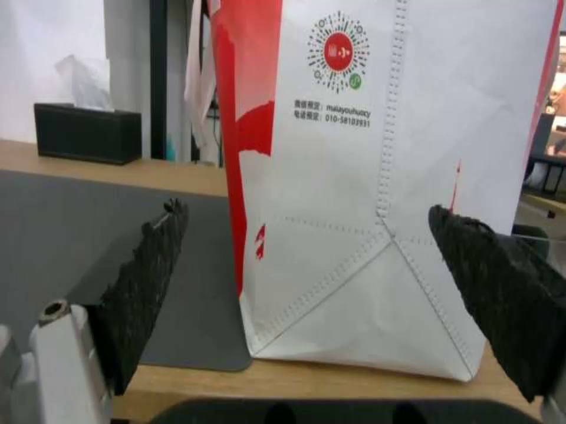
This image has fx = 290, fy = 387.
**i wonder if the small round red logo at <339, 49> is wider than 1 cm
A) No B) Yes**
B

